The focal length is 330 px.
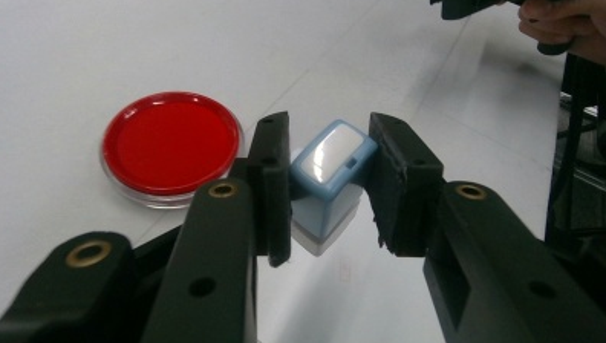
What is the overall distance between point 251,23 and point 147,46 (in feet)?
0.299

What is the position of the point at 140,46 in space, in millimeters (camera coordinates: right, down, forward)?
(-126, -97, 258)

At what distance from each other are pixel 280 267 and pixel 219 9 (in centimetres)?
24.5

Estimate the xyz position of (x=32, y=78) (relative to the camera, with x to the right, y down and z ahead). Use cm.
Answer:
(-18.1, -6.2, 22.3)

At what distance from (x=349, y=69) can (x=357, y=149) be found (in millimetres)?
203

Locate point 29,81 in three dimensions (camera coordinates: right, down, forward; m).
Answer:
(-0.182, -0.060, 0.221)

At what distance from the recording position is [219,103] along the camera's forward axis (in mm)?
214

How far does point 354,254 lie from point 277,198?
11.5 centimetres

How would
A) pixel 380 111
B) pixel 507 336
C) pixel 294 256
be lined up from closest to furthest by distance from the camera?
pixel 507 336 → pixel 294 256 → pixel 380 111

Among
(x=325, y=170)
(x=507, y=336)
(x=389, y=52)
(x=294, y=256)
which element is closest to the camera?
(x=507, y=336)

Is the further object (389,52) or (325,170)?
(389,52)

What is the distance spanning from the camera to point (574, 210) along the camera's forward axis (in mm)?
1012

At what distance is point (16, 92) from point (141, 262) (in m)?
0.221

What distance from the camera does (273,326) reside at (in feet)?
0.514

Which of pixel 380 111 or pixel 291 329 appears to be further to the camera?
pixel 380 111

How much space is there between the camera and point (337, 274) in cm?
17.6

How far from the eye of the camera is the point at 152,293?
0.208 feet

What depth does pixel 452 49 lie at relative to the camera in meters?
0.322

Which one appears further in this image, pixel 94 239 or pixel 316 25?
pixel 316 25

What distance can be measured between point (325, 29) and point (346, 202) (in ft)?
0.818

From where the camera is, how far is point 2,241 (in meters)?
0.161

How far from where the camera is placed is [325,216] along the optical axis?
98 millimetres

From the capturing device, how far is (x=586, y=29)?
0.248m
